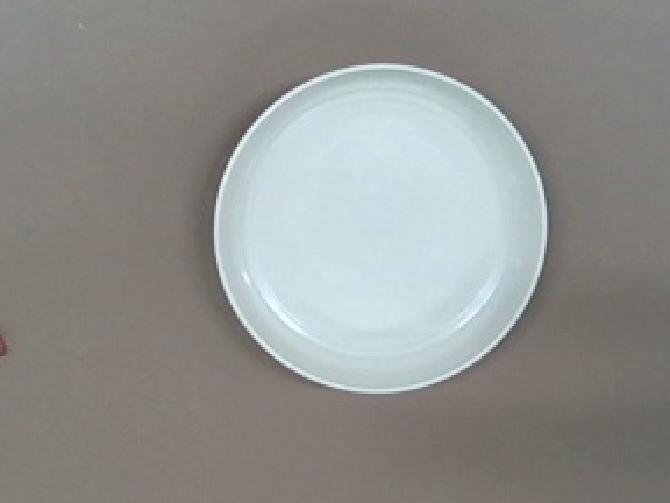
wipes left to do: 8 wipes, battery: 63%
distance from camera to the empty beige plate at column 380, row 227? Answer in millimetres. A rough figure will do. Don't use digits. Five hundred sixty millimetres.
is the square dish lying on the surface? the dish on the surface is actually round, not square.
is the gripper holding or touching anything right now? no, nothing is being held or touched by a gripper in view.
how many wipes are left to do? 8 wipes
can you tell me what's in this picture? it shows a pale, round, empty plate on a plain brownish-grey surface, with a bit of something reddish at the left edge.
